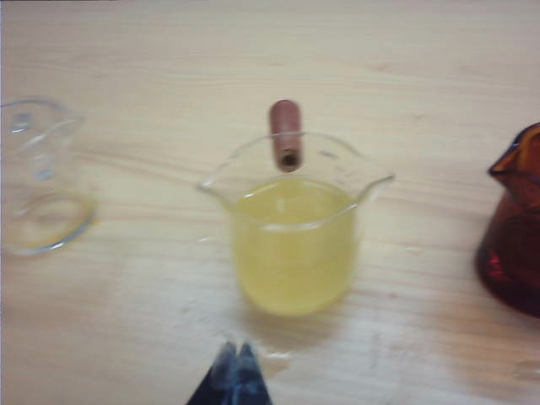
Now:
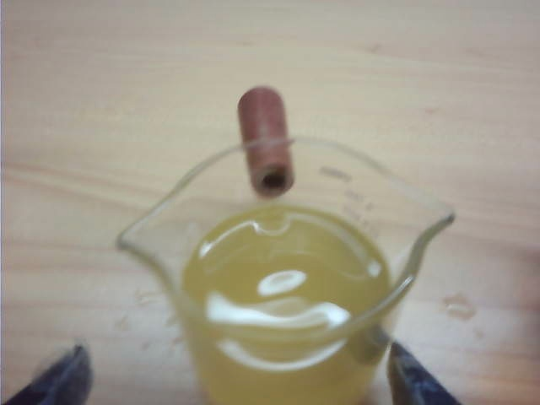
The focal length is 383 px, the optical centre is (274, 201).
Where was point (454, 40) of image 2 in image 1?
[449, 59]
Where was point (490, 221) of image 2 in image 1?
[448, 195]
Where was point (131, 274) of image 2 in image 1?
[192, 223]
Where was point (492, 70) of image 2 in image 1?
[476, 84]
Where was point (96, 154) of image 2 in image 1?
[165, 147]
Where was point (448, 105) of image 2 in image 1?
[433, 112]
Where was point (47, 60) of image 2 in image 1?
[124, 78]
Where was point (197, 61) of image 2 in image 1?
[238, 78]
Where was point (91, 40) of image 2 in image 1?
[156, 62]
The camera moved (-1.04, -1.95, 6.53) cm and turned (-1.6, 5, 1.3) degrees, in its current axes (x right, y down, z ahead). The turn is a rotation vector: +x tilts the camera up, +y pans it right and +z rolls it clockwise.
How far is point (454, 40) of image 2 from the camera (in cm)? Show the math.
In image 1: (449, 59)
Lens distortion: small
Corrected for the turn = (449, 59) rotated by (1.6, -5, -1.3) degrees = (408, 48)
Parallax in x = 408 - 454 = -46 px
Pixels from centre = 408 - 274 = 134 px
Depth = (focal length × move right - pixels from centre × move ahead) / parallax = (383 × (-1.04) - 134 × 6.53) / (-46) = (-398.32 - 875.02) / (-46) = -1273.34 / (-46) = 27.7 cm
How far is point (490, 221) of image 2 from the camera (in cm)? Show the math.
In image 1: (448, 195)
Lens distortion: small
Corrected for the turn = (448, 195) rotated by (1.6, -5, -1.3) degrees = (409, 181)
Parallax in x = 409 - 490 = -81 px
Pixels from centre = 409 - 274 = 135 px
Depth = (focal length × move right - pixels from centre × move ahead) / parallax = (383 × (-1.04) - 135 × 6.53) / (-81) = (-398.32 - 881.55) / (-81) = -1279.87 / (-81) = 15.8 cm
